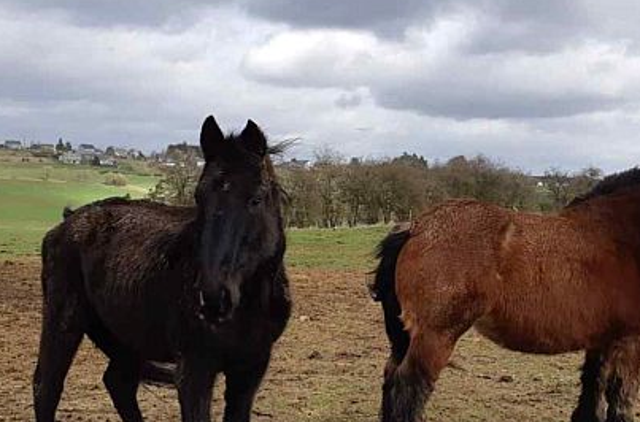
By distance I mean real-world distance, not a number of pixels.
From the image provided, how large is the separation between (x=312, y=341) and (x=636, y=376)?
558 cm

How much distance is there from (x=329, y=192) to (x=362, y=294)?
2213 centimetres

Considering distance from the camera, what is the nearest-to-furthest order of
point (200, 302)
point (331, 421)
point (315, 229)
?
point (200, 302) < point (331, 421) < point (315, 229)

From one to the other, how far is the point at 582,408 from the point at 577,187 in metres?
20.1

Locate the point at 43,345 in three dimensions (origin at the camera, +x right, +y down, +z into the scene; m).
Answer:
(-1.85, 0.90, 5.42)

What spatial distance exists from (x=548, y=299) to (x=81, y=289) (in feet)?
10.7

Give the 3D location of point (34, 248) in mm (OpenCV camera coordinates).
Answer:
(-8898, 1176, 25292)

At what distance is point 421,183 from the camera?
3592 centimetres

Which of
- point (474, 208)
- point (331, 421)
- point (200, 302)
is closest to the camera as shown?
point (200, 302)

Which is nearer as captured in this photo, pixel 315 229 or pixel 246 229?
pixel 246 229

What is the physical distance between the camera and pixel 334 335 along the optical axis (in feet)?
37.2

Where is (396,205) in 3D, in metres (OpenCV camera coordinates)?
(3.61, -0.25, 37.31)

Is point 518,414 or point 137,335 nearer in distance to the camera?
point 137,335

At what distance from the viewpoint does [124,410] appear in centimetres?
554

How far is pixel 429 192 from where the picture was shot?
34933 millimetres

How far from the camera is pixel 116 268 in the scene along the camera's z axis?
16.5ft

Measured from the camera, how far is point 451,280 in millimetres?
5532

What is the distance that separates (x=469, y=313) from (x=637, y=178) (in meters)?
1.96

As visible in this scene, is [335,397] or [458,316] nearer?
[458,316]

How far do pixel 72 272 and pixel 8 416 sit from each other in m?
2.61

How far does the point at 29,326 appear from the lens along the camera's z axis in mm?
11823

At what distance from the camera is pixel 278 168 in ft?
17.3

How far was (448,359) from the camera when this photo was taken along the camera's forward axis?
5.64 meters
